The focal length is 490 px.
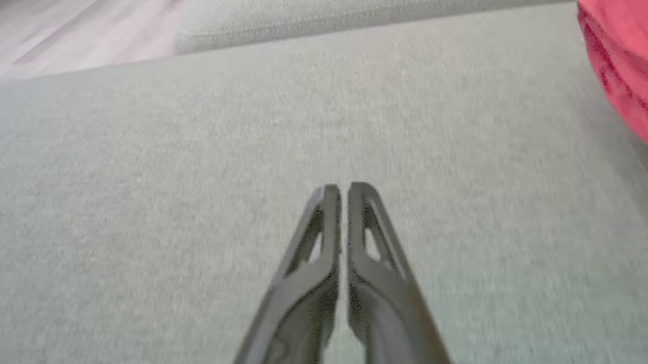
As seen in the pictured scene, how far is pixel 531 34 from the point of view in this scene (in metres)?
0.322

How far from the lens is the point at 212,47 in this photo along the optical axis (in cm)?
58.9

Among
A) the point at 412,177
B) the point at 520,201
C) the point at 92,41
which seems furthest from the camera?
the point at 92,41

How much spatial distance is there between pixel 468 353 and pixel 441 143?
0.353ft

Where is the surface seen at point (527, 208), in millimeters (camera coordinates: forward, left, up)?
(194, -81, -11)

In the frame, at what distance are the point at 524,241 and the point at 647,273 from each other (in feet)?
0.133

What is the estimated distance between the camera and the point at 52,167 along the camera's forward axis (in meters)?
0.288

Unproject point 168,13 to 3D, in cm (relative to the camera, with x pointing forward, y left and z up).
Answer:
(183.2, 58.2, 63.2)

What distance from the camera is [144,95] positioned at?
34.8cm

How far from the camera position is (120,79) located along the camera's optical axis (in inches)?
15.50

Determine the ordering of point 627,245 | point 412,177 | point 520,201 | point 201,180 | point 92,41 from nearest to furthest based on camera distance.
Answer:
point 627,245, point 520,201, point 412,177, point 201,180, point 92,41

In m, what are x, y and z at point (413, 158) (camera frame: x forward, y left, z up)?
(0.229, -0.042, 0.011)

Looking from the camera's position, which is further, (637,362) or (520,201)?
(520,201)

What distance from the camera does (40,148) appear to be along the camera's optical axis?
0.311 m

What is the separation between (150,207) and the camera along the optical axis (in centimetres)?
23.7

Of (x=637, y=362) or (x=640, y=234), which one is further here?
(x=640, y=234)

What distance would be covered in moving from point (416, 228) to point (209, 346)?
0.088 m

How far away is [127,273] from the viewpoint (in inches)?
8.20

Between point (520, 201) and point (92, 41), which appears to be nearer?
point (520, 201)

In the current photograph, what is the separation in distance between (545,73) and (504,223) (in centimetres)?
12.4

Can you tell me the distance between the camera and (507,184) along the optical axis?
0.205 m

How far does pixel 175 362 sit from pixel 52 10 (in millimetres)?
2476

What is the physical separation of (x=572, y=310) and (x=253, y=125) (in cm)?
18.4
